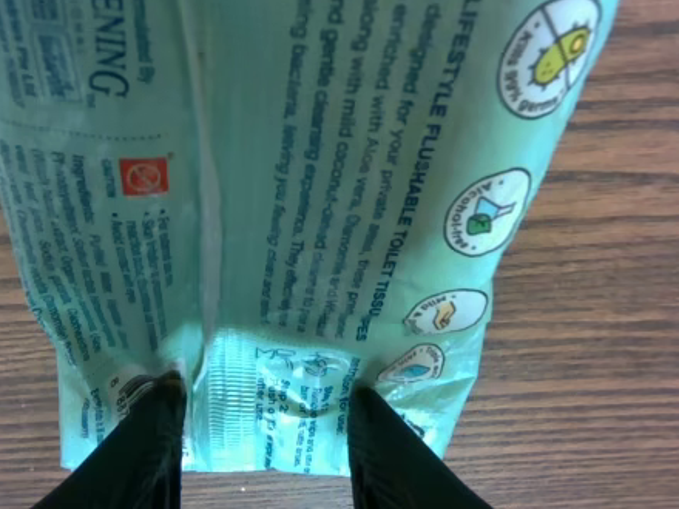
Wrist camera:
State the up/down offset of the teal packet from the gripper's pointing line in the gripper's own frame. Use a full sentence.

The TCP, moving up or down in the tool frame to center on the teal packet, needs to go 5.6 cm up.

